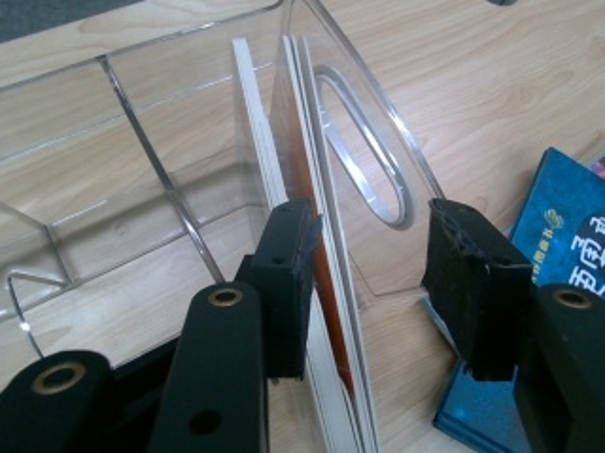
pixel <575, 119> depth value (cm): 33.7
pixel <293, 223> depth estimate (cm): 9.6
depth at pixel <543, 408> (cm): 6.9
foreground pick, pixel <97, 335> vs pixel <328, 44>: pixel <328, 44>
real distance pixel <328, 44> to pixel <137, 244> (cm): 18.0
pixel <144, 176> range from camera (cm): 28.2
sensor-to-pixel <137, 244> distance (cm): 27.1
